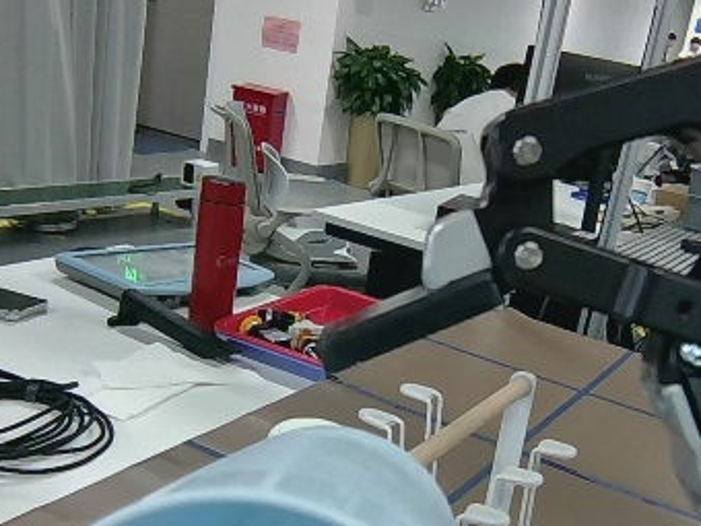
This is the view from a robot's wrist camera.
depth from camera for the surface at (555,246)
Maybe 18.1 centimeters.
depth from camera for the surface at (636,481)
Maybe 95.6 centimeters.
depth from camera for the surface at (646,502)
Maybe 91.4 centimeters.
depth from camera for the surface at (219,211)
Maybe 134.9 centimeters.
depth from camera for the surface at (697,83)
Maybe 18.1 centimeters.
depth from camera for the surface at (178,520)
Maybe 19.6 centimeters.
